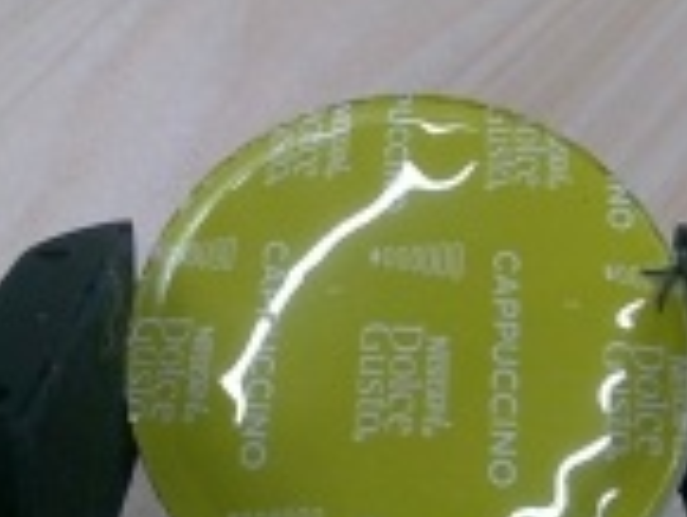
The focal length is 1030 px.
Along the viewing direction, how far away is the spot at pixel (111, 386)? Reply in plain English. That's 8.8 centimetres.
Estimate how far from the lens the shiny yellow foil lid at (409, 362) is. Reply in plain English. That's 8.1 centimetres.
Which lies at the greater depth: the spot at pixel (21, 215) or the spot at pixel (300, 410)? Reply in plain English. The spot at pixel (21, 215).
Say whether the spot at pixel (371, 339) is located less than 4 centimetres from the camera that shot this. No.
Judging by depth only, is the spot at pixel (442, 400) nearer to the viewer than the spot at pixel (7, 249)? Yes.
Looking at this photo, what's the depth of the spot at pixel (172, 163)? Reply in plain English. I'd say 15.2 centimetres.
